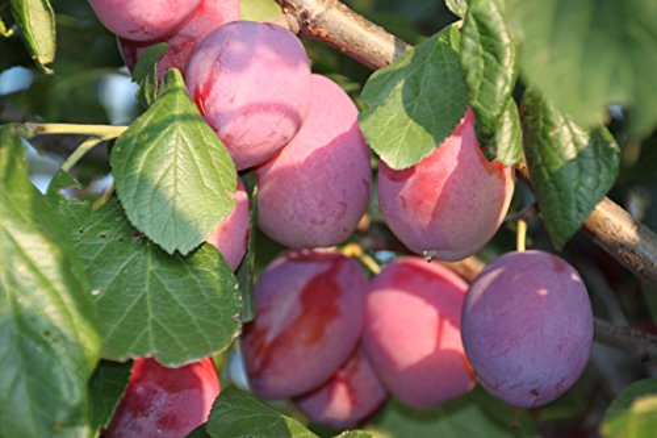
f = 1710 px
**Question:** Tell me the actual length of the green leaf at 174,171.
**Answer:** Around 4.7 cm.

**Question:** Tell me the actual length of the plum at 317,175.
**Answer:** Around 4.8 cm.

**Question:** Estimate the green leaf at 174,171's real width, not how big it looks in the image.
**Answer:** Around 3.1 cm.

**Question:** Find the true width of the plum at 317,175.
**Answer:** Around 3.1 cm.

